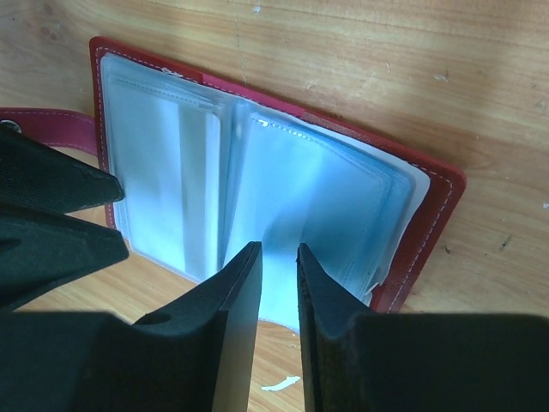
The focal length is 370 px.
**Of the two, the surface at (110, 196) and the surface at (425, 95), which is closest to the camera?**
the surface at (425, 95)

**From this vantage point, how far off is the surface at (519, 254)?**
11.6 centimeters

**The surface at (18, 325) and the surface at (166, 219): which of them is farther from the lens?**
the surface at (166, 219)

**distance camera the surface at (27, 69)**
19.4 centimeters

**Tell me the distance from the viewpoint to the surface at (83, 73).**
17.6 centimeters

